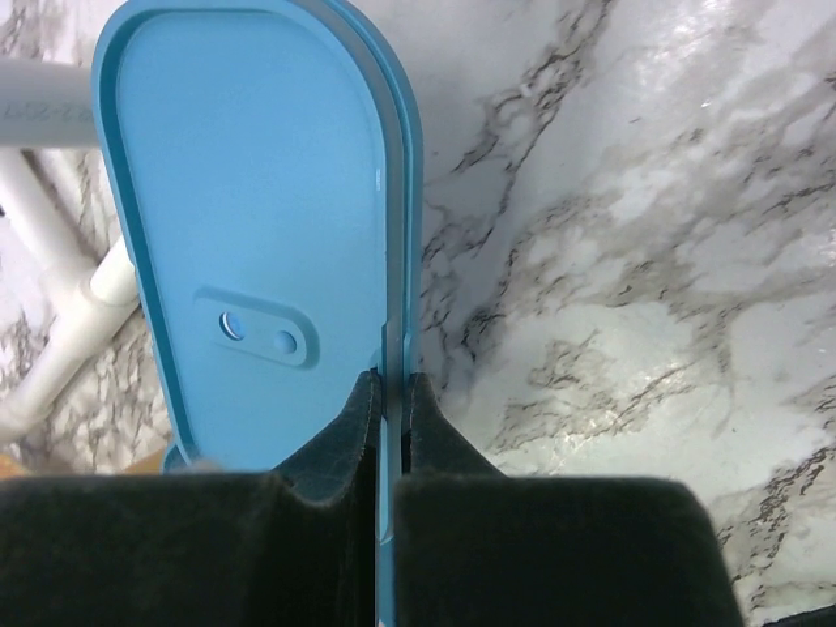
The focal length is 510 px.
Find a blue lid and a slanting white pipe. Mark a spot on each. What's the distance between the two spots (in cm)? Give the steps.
Blue lid: pixel (256, 120), depth ≈ 13.1 cm
Slanting white pipe: pixel (45, 97), depth ≈ 14.5 cm
Gap in the image plane ≈ 6.7 cm
Depth gap = 14.5 − 13.1 = 1.4 cm
Total distance = √(gap in the image plane² + depth gap²) = √(6.7² + 1.4²) = 6.8 cm
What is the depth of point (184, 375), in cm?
18.8
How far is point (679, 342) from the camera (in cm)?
17.8
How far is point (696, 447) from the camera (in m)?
0.186
